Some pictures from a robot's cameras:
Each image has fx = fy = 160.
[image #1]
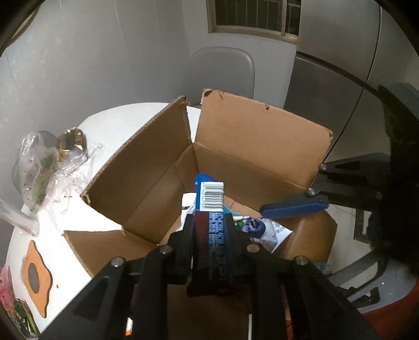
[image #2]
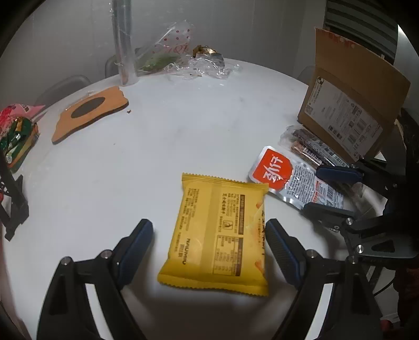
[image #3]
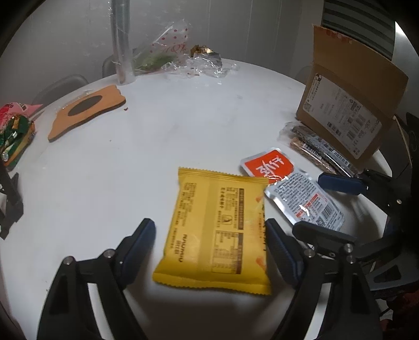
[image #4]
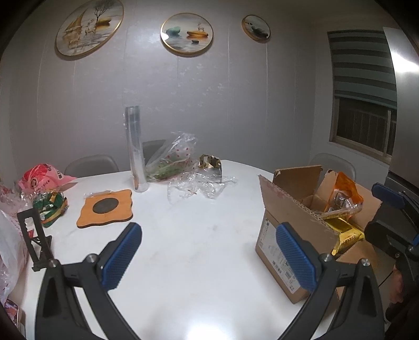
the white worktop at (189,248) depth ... 31.3 cm
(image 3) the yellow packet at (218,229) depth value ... 10.4 cm
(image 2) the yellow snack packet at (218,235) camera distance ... 10.9 cm
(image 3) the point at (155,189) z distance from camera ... 14.4 cm
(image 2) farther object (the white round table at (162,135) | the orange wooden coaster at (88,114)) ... The orange wooden coaster
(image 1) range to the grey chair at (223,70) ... 78.5 cm
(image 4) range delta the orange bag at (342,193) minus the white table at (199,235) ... -13.3 cm
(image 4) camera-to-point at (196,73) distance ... 104.6 cm
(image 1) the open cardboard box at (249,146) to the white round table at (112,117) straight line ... 52.1 cm
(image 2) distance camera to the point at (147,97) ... 29.8 cm
